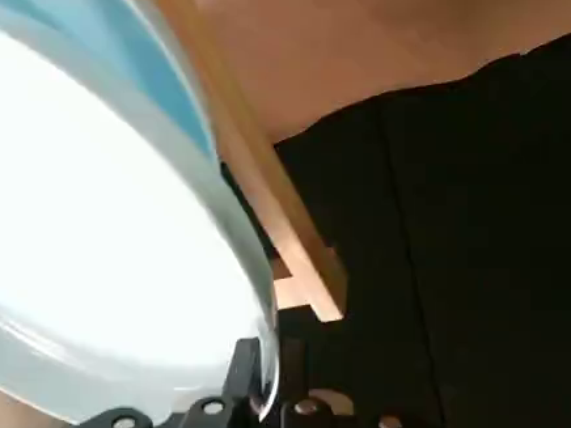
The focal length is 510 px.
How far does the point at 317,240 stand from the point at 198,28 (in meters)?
0.090

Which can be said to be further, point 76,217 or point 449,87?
point 449,87

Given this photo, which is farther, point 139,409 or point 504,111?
point 504,111

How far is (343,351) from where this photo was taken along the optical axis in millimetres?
661

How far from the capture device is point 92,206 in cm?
15.4

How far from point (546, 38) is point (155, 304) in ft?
1.897

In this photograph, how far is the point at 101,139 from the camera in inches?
5.12

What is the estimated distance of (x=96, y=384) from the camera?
208 mm

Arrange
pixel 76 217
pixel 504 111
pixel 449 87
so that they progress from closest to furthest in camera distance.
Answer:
pixel 76 217
pixel 504 111
pixel 449 87

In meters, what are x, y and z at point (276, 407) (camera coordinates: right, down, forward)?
(-0.002, 0.055, 0.146)

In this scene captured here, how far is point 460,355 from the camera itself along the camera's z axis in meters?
0.588

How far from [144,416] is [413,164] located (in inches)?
23.19

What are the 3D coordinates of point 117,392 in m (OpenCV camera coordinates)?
(-0.066, 0.070, 0.205)

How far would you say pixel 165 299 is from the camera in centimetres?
17.2

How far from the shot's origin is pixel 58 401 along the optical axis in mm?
208

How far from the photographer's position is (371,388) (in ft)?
2.080

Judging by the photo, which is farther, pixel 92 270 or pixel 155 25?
pixel 92 270

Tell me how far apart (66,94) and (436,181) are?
1.858ft

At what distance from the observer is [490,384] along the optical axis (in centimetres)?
56.7

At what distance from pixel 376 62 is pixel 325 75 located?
2.38 inches

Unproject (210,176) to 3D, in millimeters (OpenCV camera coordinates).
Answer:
(-18, -9, 122)

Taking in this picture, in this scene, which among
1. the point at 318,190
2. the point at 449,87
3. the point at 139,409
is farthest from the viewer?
the point at 318,190

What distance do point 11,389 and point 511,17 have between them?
54.1 cm
